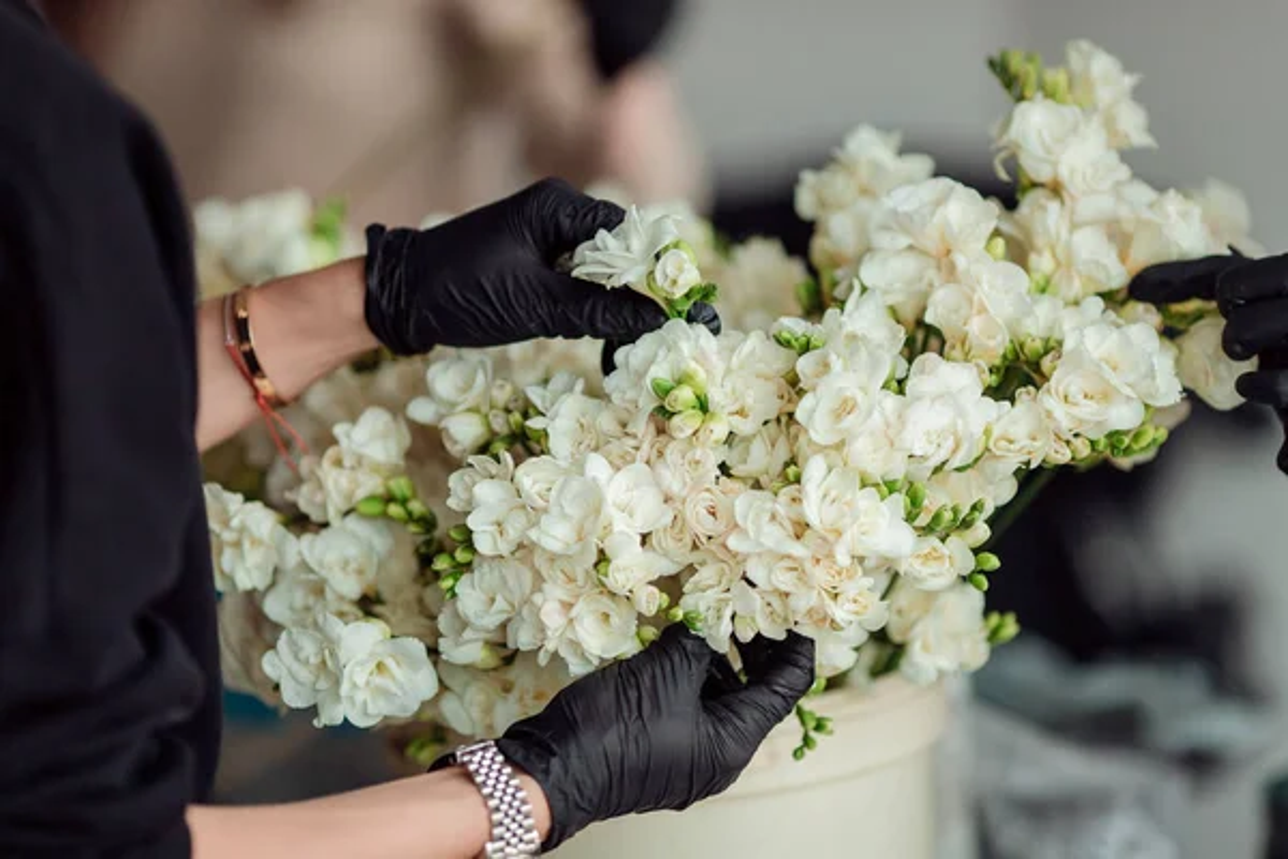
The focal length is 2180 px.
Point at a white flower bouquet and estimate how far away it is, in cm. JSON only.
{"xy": [741, 439], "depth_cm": 98.9}
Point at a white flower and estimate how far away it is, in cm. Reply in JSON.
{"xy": [924, 239], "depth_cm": 104.0}
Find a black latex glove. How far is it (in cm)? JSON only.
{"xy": [496, 278], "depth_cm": 105.9}
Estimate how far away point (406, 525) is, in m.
1.073
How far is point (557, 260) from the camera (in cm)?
106.7
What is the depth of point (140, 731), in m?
0.865
